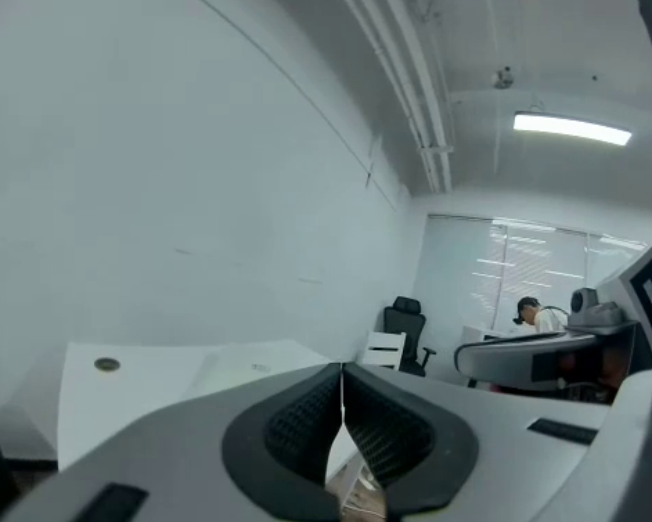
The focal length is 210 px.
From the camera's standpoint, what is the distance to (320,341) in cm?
159.2

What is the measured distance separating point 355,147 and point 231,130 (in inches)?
43.16

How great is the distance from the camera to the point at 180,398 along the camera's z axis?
0.379 m

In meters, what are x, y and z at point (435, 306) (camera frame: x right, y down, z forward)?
(1.377, 0.585, 2.409)

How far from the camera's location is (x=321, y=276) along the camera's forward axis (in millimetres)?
1495

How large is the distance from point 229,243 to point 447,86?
9.744 ft

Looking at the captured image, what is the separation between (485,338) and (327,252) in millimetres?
1601

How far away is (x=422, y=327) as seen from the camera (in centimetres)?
223.1

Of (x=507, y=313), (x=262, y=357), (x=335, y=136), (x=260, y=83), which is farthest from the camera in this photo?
(x=507, y=313)

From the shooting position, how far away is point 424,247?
264.8cm

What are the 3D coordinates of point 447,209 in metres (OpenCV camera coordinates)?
(1.664, -0.708, 2.552)

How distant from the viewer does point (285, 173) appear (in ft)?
3.660

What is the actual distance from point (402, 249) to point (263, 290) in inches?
86.14

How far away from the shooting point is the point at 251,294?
3.460 ft

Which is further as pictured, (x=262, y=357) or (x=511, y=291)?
(x=511, y=291)

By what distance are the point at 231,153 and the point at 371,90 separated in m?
1.737

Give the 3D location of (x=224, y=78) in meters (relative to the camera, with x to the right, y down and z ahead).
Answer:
(-0.472, -0.823, 0.722)

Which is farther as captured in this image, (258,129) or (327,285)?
(327,285)

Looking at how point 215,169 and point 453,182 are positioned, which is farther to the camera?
point 453,182

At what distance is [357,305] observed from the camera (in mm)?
1979

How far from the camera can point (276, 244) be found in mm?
1144

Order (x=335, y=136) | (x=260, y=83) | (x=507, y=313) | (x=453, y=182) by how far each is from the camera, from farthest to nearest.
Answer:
(x=453, y=182)
(x=507, y=313)
(x=335, y=136)
(x=260, y=83)

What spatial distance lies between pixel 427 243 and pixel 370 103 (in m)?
1.856
